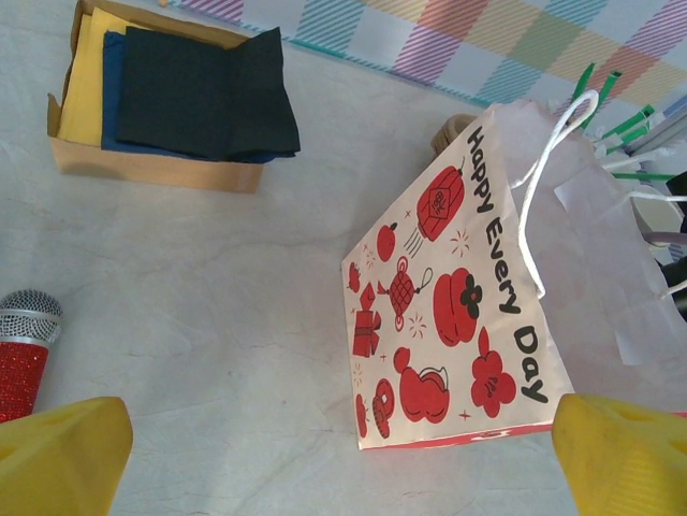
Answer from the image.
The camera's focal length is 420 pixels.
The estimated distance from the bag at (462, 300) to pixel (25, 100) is 502 millimeters.
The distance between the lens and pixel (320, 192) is 546 millimeters.
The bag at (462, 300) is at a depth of 294 millimeters.
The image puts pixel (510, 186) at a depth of 262 millimeters.
